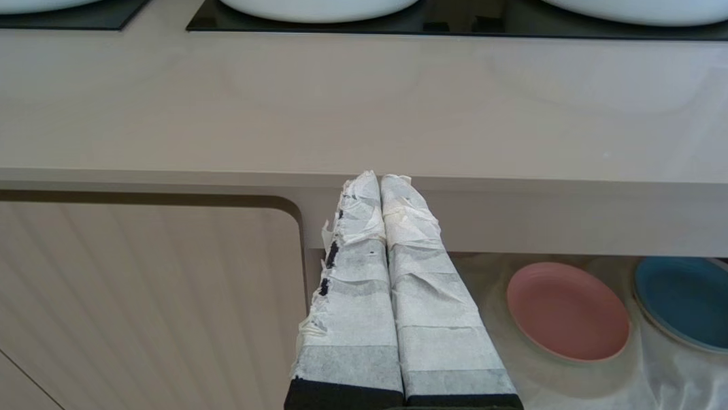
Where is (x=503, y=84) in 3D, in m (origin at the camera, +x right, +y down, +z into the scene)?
(0.144, -0.126, 0.472)

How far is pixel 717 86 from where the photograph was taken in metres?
0.487

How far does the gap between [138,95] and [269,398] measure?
449 mm

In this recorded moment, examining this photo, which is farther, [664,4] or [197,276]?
[664,4]

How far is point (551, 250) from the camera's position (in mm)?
430

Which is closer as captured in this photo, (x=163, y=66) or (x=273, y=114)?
(x=273, y=114)

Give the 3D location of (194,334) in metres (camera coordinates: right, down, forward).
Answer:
(-0.202, 0.154, 0.514)

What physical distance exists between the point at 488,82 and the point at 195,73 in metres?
0.310

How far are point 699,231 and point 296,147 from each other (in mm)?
367

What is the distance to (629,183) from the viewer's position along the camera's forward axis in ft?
1.197

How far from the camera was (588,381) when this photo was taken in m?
0.678

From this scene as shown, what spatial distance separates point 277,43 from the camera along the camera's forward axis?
0.528m

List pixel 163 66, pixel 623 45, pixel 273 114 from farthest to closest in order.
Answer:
1. pixel 623 45
2. pixel 163 66
3. pixel 273 114

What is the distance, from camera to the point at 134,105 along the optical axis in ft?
1.370

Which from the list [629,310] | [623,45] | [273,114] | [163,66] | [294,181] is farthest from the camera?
[629,310]

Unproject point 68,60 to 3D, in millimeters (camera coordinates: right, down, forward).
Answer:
(-333, -163, 484)

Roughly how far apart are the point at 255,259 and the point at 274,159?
0.363 feet

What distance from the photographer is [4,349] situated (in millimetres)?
544

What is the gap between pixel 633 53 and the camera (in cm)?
54.0

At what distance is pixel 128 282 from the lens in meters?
0.446

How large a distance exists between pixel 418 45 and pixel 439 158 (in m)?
0.223

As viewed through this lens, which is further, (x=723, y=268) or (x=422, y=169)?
(x=723, y=268)

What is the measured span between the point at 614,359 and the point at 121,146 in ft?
2.429
